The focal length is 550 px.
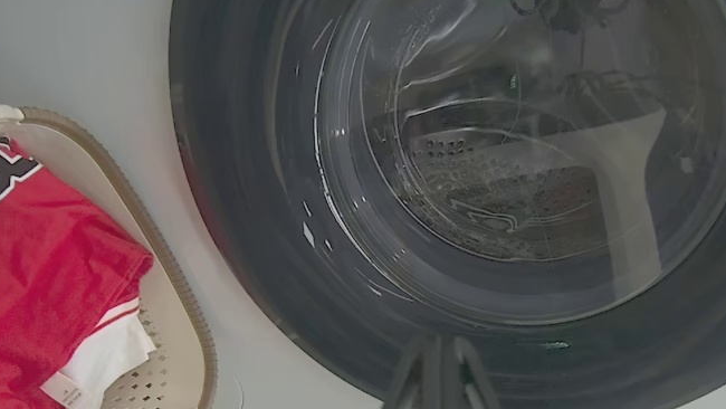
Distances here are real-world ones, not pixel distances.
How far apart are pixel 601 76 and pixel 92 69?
36.6 centimetres

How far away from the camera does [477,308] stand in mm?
453

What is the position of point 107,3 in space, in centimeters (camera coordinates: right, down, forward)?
(-17.2, -13.5, 41.7)

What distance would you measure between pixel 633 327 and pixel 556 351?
0.064m

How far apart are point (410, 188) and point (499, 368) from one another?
0.167 metres

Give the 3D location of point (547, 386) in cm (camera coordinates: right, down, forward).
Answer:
(15.1, 14.7, 41.5)

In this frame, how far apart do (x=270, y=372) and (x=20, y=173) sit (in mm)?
251

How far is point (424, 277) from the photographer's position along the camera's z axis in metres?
0.460

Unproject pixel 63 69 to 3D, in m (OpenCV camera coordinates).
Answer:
(-0.216, -0.096, 0.441)

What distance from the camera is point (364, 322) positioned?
0.427 meters

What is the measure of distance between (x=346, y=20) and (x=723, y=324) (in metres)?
0.343

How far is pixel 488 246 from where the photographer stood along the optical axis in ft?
1.473

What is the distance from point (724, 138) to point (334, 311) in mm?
305

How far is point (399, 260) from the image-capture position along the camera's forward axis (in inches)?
17.99

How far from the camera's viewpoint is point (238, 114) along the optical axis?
1.268ft

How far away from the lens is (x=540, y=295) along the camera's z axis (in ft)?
1.435

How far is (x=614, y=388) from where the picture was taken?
15.46 inches

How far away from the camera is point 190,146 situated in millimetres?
402
